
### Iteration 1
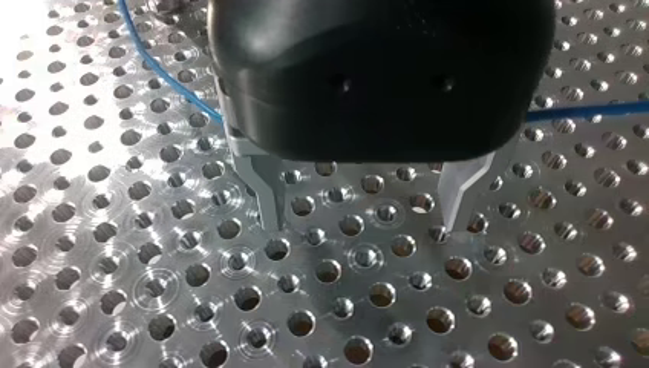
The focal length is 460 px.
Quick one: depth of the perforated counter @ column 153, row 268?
Approx. 0.164 metres.
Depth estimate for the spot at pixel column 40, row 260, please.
Approx. 0.166 metres.

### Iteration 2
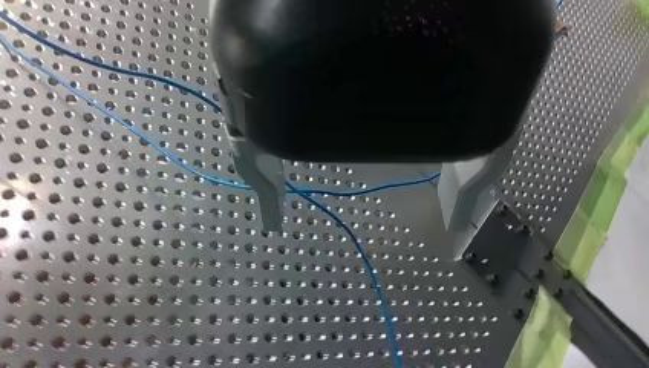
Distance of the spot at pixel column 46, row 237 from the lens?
Approx. 0.326 metres.
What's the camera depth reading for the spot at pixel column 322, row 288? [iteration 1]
Approx. 0.158 metres.

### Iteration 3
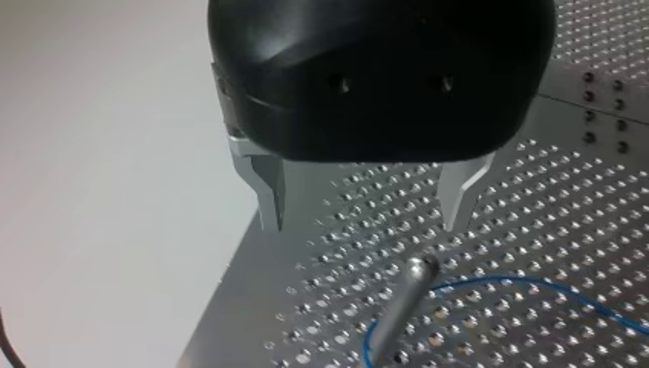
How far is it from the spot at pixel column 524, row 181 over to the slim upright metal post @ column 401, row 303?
Approx. 0.263 metres.
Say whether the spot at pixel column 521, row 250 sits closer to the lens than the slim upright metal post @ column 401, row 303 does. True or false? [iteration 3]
False.
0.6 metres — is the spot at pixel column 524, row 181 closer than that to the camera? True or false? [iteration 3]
True.

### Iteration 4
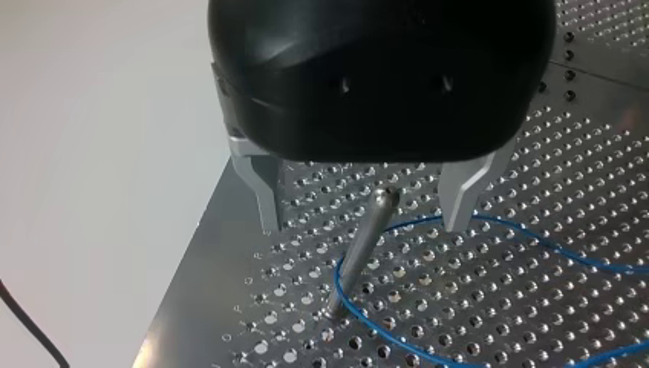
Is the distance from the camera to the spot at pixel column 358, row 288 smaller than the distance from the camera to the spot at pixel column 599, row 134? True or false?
True.

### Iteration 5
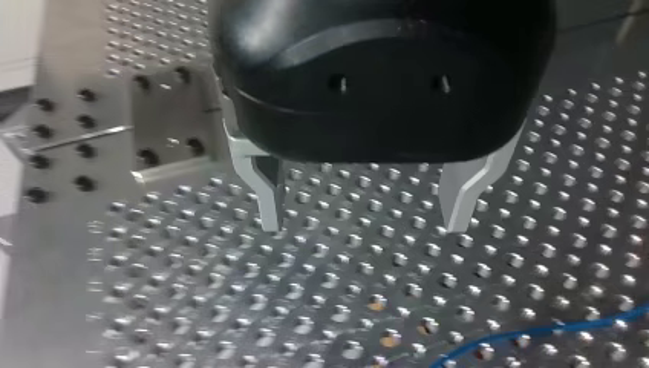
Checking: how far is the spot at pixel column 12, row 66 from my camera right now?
Approx. 0.414 metres.
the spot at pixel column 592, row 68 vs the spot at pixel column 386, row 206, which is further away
The spot at pixel column 592, row 68.

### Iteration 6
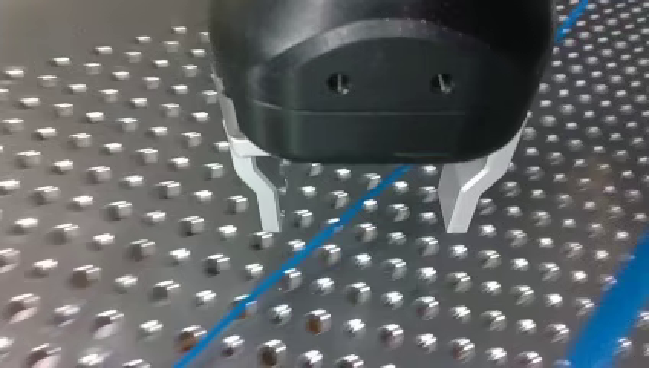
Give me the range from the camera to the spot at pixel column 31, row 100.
Approx. 0.203 metres.
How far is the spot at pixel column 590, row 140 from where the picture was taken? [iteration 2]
Approx. 0.638 metres.
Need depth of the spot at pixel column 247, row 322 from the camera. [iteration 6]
Approx. 0.168 metres.
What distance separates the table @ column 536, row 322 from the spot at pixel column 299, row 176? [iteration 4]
Approx. 0.209 metres.
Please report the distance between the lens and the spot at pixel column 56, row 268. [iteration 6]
Approx. 0.165 metres.
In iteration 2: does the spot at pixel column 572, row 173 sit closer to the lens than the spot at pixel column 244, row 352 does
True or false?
False.
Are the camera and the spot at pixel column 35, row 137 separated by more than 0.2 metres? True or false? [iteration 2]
True.
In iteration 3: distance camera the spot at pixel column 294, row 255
Approx. 0.341 metres.
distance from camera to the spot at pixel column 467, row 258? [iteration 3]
Approx. 0.355 metres.
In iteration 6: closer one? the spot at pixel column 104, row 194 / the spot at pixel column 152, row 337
The spot at pixel column 152, row 337.
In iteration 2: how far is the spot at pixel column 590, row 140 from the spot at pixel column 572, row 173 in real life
Approx. 0.081 metres.
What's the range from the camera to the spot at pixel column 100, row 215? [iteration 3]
Approx. 0.347 metres.
